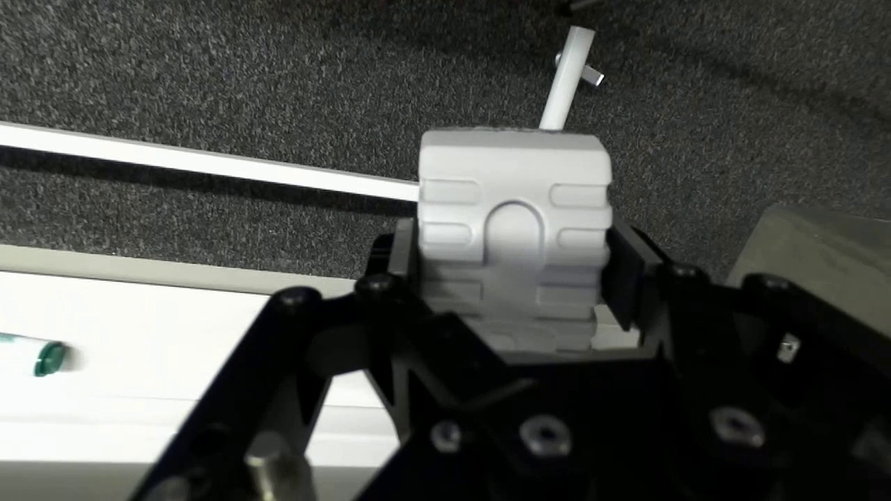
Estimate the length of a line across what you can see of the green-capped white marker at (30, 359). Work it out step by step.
True span ≈ 1.7 cm
Opposite edges: (28, 375), (34, 338)
Apparent span = sqrt((34 - 28)^2 + (375 - 338)^2) = 37 px
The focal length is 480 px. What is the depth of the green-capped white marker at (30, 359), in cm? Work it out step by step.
Distance from the camera = focal length * true span / apparent span = 480 * 1.7 / 37 = 22.1 cm
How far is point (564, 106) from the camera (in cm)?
80.0
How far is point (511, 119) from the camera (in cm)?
90.1
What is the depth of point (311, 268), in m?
0.976
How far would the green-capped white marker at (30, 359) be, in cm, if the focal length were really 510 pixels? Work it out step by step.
Distance from the camera = focal length * true span / apparent span = 510 * 1.7 / 37 = 23.4 cm
